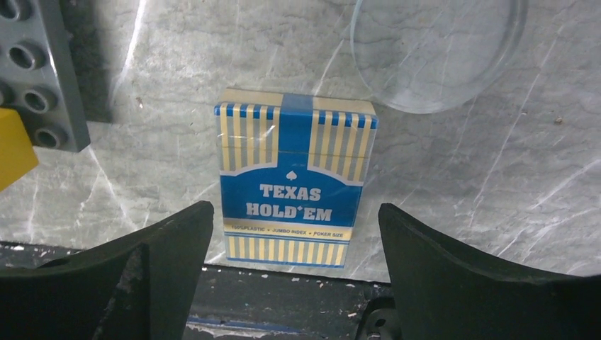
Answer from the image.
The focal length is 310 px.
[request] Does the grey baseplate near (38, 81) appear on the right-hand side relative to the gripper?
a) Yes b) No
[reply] b
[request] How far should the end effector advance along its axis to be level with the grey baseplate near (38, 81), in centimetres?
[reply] 1.4 cm
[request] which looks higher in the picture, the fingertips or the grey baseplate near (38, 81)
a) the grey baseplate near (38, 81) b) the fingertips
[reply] a
